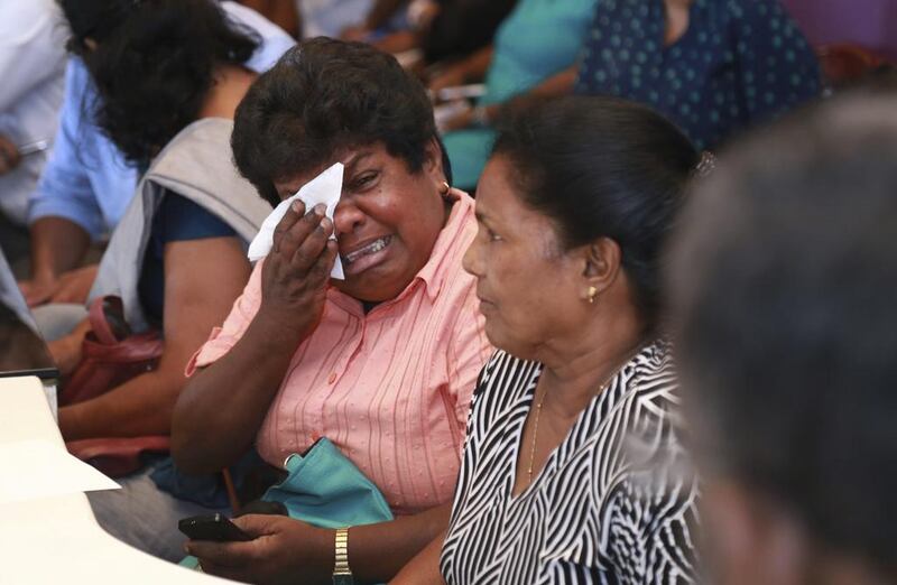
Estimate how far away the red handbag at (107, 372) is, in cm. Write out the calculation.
Endpoints: (109, 295), (117, 477)
Physical size: about 33.7 cm
Size in pixels = sqrt((117 - 109)^2 + (477 - 295)^2) = 182 px
Focal length: about 2550 px
Depth = focal length * physical size / size in pixels = 2550 * 33.7 / 182 = 472.2 cm
